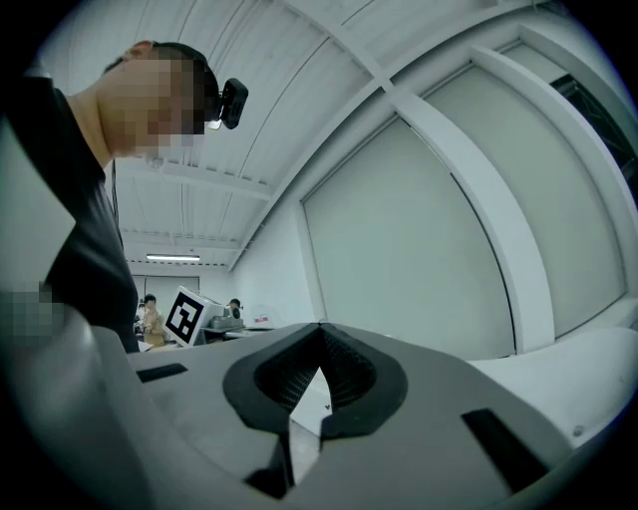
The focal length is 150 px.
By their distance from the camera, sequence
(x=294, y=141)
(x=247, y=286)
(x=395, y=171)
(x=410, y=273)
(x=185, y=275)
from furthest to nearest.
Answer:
(x=185, y=275) → (x=247, y=286) → (x=294, y=141) → (x=395, y=171) → (x=410, y=273)

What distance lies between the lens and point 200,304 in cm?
15.2

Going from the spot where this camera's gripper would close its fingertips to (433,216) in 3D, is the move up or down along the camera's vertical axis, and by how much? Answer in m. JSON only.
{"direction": "up", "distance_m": 0.299}

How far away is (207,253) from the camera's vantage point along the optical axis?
3.546m

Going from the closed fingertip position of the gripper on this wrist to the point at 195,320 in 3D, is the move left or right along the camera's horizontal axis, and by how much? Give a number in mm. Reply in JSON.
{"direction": "left", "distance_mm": 146}

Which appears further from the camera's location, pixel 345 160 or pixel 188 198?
pixel 188 198

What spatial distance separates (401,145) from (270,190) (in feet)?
5.814

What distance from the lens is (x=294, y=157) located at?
1.702m

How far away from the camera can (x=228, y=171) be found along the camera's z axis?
165.7 cm

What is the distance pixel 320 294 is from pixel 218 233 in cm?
263.5

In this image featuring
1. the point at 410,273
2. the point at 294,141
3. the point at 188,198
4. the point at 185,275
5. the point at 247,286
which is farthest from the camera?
the point at 185,275

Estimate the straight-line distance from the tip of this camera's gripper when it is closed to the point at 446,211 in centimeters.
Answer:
118.5

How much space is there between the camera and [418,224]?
990mm

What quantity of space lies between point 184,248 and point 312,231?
3.189 meters

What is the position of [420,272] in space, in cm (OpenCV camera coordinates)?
(70.8, 15.3, 95.9)

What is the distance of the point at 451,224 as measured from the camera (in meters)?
0.821

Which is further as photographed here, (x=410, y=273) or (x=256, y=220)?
(x=256, y=220)

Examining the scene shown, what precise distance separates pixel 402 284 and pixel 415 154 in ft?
3.471

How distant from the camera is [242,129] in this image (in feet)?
4.016

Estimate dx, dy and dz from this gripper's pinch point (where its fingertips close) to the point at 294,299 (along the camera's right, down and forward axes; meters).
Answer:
(-0.325, 0.547, 1.698)

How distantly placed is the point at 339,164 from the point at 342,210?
570mm

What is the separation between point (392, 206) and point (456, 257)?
2.027 feet

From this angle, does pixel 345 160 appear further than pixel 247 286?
No

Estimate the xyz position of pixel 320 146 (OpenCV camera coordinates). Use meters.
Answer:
(-0.009, -1.247, 1.586)

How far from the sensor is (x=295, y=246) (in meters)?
1.848

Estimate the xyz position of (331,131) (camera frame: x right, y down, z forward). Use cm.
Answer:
(10.5, -123.6, 131.6)

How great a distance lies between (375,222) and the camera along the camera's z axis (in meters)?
1.251
